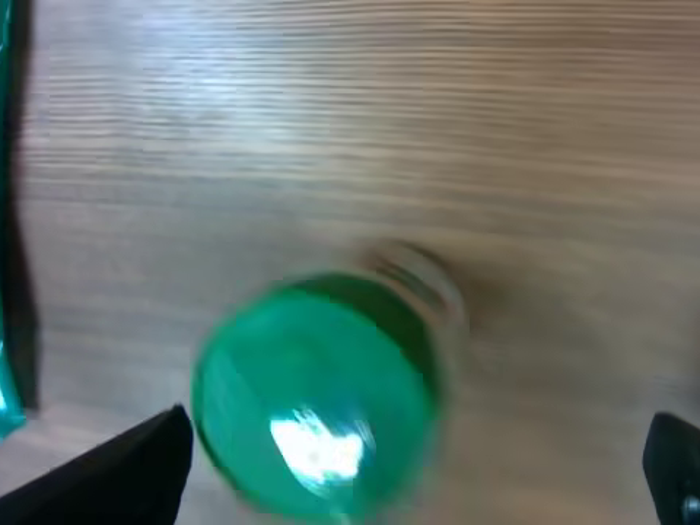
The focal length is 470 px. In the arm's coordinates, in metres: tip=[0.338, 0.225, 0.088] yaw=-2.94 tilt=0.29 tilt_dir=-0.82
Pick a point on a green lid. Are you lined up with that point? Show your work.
Green lid: at (317, 388)
Spot straight below the gripper: (432, 387)
Gap right in the image ≈ -0.027 m
Gap up in the image ≈ 0.001 m
Image right, in the arm's axes = (cos(yaw), sin(yaw)) = (cos(-2.94), sin(-2.94)) = (-0.980, -0.200)
Image up, in the arm's axes = (-sin(yaw), cos(yaw)) = (0.200, -0.980)
Move = gap right · image right + gap up · image up = -0.027 · (-0.980, -0.200) + 0.001 · (0.200, -0.980) = (0.027, 0.004) m
Target = tip + move = (0.338, 0.225) + (0.027, 0.004) = (0.365, 0.229) m
Distance to move = √(0.027² + 0.004²) = 0.027 m
Lined up (within 0.02 m)? 0.027 ≥ 0.02, so no
